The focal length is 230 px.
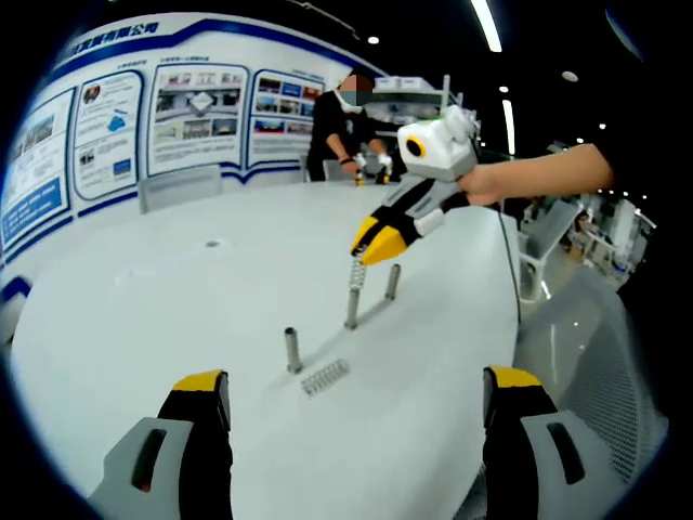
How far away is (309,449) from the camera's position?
14.6 cm

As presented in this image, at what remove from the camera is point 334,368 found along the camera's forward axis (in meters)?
0.23

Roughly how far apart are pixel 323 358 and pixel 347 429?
3.54 inches

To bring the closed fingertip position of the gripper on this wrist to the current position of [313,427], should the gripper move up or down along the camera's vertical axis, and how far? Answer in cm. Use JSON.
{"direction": "down", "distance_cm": 8.6}

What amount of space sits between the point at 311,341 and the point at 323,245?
28.3cm

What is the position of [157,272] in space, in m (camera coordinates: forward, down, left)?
(0.329, 0.014, 0.380)

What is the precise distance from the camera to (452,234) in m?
0.70

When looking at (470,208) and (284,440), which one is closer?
(284,440)

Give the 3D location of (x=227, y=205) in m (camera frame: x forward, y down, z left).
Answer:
(0.760, -0.228, 0.470)

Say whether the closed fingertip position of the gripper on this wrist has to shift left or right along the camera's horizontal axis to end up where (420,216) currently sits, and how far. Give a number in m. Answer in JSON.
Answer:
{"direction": "right", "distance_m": 0.065}

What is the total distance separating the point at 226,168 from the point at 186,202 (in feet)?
4.21

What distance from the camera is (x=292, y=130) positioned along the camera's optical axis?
2176 millimetres

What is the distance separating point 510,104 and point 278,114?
15.407ft

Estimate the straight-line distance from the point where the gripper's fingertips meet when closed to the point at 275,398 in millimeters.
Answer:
126

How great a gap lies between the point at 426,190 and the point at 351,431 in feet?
0.89

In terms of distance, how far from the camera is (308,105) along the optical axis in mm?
2145

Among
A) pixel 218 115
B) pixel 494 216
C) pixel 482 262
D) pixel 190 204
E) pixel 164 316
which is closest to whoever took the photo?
pixel 164 316

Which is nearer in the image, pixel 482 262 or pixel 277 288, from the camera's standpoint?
pixel 277 288

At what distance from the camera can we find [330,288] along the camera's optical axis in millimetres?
365

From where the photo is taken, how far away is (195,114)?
4.289ft

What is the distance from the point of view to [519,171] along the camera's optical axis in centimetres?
21.2

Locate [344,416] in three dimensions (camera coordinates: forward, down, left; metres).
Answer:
(0.180, 0.140, 0.007)

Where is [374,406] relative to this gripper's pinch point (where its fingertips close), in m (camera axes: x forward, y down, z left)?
(0.076, 0.079, -0.018)

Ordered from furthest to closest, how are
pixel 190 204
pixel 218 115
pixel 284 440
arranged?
pixel 218 115
pixel 190 204
pixel 284 440

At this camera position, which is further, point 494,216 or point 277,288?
point 494,216

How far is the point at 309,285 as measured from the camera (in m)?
0.36

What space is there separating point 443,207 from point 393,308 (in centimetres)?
17.2
